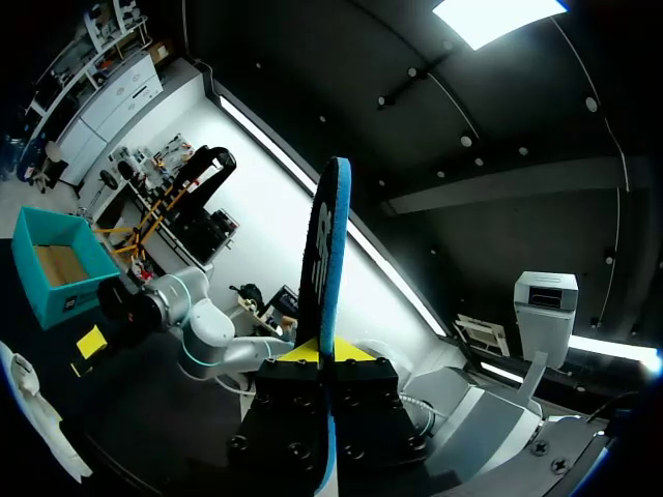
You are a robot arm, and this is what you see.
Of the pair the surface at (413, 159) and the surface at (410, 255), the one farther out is the surface at (410, 255).
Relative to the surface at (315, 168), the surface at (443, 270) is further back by 0.78 metres.
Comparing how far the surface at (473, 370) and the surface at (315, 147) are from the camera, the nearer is the surface at (315, 147).
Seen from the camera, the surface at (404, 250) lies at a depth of 3.47 metres.
